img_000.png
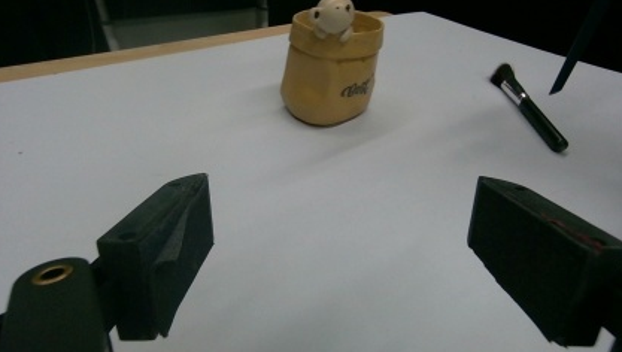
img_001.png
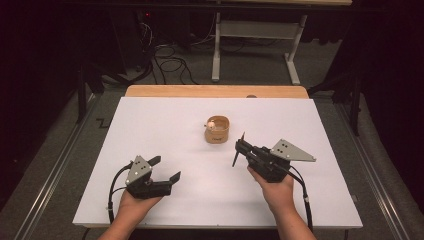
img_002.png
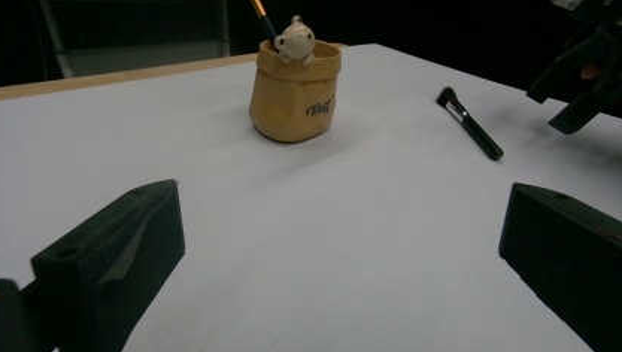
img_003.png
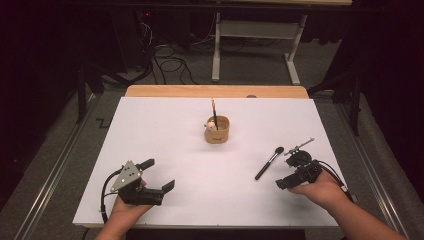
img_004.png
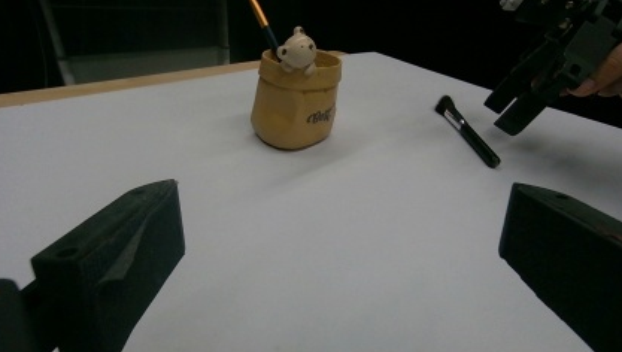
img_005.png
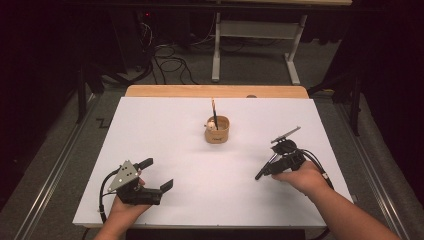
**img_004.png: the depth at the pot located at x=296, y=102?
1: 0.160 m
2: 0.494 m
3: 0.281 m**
3

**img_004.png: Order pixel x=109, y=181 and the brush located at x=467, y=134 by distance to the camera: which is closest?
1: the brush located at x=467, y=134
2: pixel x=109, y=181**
2

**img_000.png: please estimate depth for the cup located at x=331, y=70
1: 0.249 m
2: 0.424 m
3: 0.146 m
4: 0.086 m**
1

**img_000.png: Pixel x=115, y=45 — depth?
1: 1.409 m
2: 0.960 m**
1

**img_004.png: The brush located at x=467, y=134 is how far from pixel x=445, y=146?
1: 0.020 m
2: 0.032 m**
2

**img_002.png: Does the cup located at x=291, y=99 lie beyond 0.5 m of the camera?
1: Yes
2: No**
2

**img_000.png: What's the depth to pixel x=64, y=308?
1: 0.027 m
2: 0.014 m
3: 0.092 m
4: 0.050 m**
4

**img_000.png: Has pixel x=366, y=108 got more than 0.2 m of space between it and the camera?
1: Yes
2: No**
1

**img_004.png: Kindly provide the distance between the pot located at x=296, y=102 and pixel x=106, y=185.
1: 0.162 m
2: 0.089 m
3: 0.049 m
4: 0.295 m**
1

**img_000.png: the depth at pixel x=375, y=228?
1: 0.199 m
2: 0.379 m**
1

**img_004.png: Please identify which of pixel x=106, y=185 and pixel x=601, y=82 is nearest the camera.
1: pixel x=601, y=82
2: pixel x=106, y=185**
2

